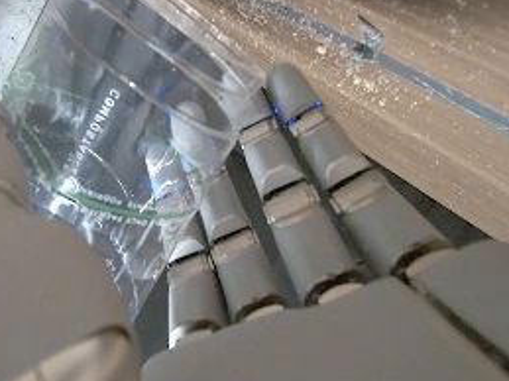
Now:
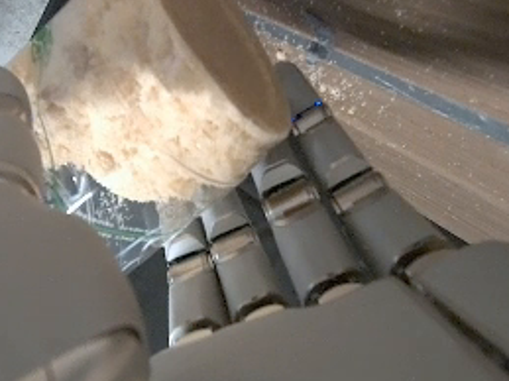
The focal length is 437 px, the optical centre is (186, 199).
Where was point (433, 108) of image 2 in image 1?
[466, 109]
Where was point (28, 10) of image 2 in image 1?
out of view
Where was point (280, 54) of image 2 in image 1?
[320, 48]
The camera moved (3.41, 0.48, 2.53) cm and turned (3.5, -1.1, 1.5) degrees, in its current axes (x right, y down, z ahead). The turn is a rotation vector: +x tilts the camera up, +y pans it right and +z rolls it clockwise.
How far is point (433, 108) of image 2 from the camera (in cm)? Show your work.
Same point in image 1: (466, 109)
Lens distortion: small, but non-square pixels can throw off triangulation
Depth: about 19.2 cm
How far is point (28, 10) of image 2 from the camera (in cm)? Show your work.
Same point in image 1: out of view, so can't triangulate
Depth: about 89.8 cm
